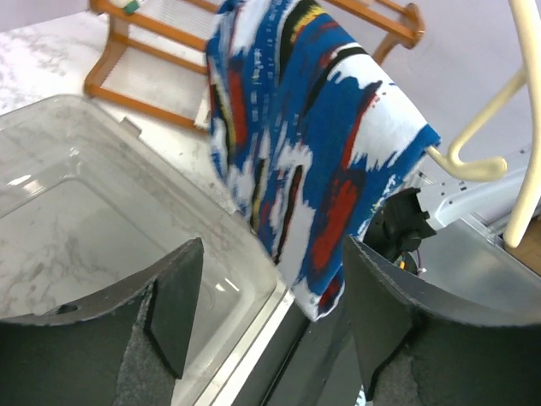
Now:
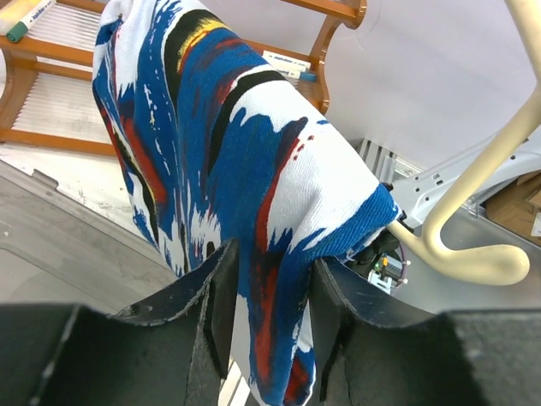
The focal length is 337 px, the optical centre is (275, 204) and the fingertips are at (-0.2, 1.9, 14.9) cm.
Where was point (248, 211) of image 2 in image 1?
[337, 141]
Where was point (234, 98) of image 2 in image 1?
[332, 64]
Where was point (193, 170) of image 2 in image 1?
[291, 113]
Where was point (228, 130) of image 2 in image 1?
[326, 86]
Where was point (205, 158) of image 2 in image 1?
[303, 104]
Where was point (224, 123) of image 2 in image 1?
[323, 81]
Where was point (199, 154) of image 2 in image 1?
[299, 102]
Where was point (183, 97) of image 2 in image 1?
[293, 60]
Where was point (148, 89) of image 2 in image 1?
[260, 52]
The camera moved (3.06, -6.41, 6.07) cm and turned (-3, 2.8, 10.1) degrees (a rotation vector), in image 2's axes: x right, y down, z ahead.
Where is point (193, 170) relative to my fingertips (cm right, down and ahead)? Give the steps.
In image 1: (291, 113)
Lens distortion: small
Without the rotation = (291, 113) rotated by (3, -2.8, -10.1) degrees = (257, 94)
Shift in y = 94 - 170 = -76 px
Pixels from centre = 94 - 204 = -110 px
Depth = (focal length * move down - pixels from centre * move ahead) / shift = (337 * (-6.41) - (-110) * 6.07) / (-76) = (-2160.17 - (-667.7)) / (-76) = -1492.47 / (-76) = 19.6 cm
Right of the camera = (x - centre x) * depth / focal length = (193 - 275) * 19.6 / 337 = -4.8 cm
Down from the camera = (y - centre y) * depth / focal length = (170 - 204) * 19.6 / 337 = -2.0 cm
From the fingertips = (right, down, depth) - fingertips = (-4.8, -2.0, 19.6) - (-0.2, 1.9, 14.9) = (-4.6, -3.9, 4.7) cm
Between the fingers? no
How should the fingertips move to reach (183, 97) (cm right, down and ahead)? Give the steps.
In image 1: (293, 60)
Lens distortion: small
Without the rotation = (293, 60) rotated by (3, -2.8, -10.1) degrees = (249, 39)
Shift in x = 249 - 183 = 66 px
Pixels from centre = 249 - 275 = -26 px
Depth = (focal length * move right - pixels from centre * move ahead) / shift = (337 * 3.06 - (-26) * 6.07) / 66 = (1031.22 - (-157.82)) / 66 = 1189.04 / 66 = 18.0 cm
Right of the camera = (x - centre x) * depth / focal length = (183 - 275) * 18.0 / 337 = -4.9 cm
Down from the camera = (y - centre y) * depth / focal length = (97 - 204) * 18.0 / 337 = -5.7 cm
From the fingertips = (right, down, depth) - fingertips = (-4.9, -5.7, 18.0) - (-0.2, 1.9, 14.9) = (-4.7, -7.6, 3.1) cm
Between the fingers? no
